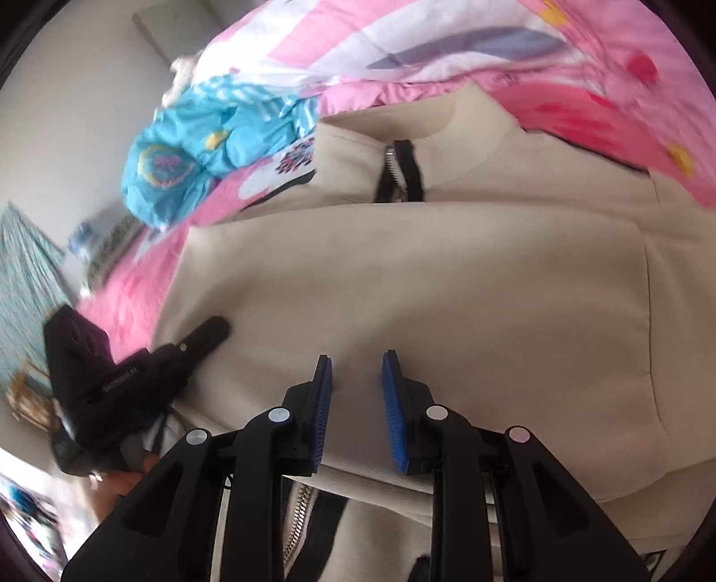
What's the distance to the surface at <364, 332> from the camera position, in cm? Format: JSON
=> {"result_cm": 13.7}
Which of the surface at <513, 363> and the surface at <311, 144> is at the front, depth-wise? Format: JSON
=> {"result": "surface at <513, 363>"}
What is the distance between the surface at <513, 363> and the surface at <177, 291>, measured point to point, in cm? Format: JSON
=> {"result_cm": 28.5}
